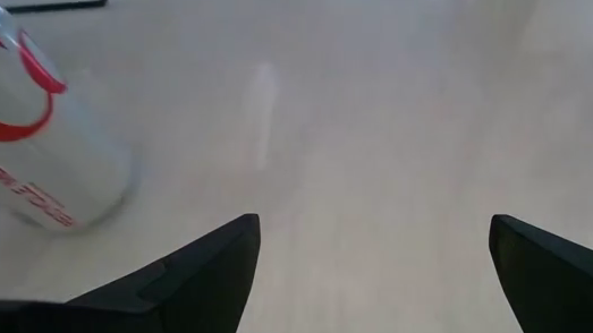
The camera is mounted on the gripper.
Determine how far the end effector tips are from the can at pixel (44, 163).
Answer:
15.0 cm
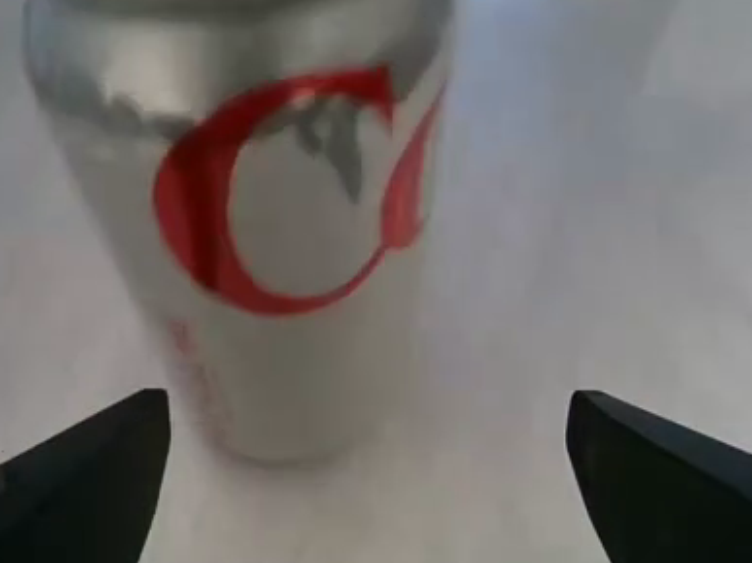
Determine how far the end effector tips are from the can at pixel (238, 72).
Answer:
6.0 cm
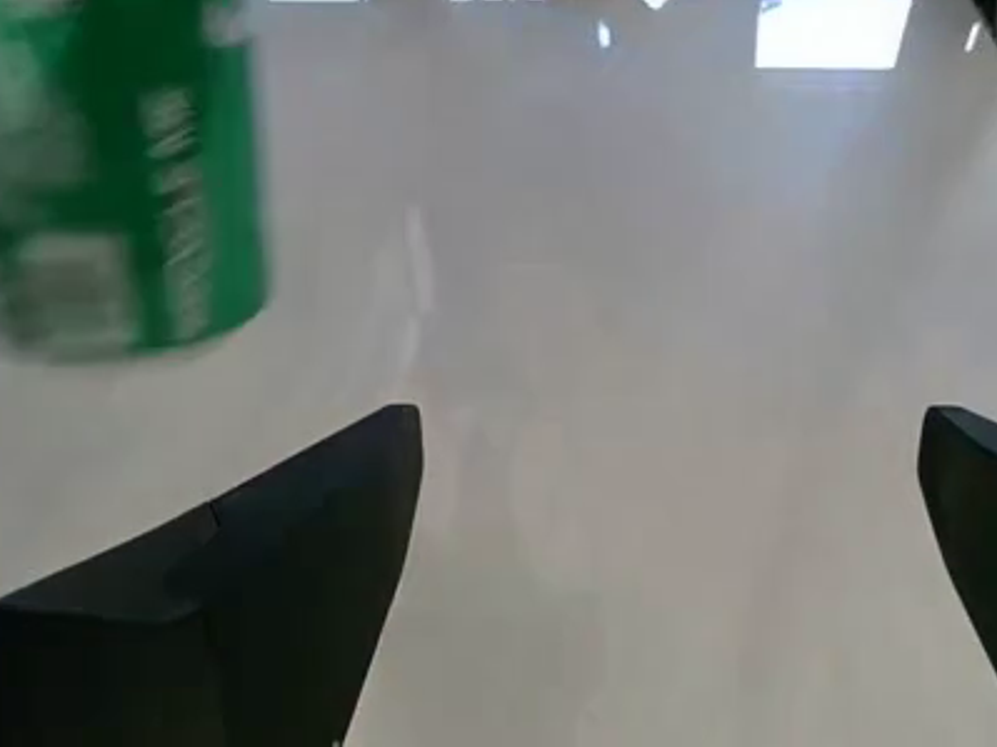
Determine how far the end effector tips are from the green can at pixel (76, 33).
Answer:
13.1 cm
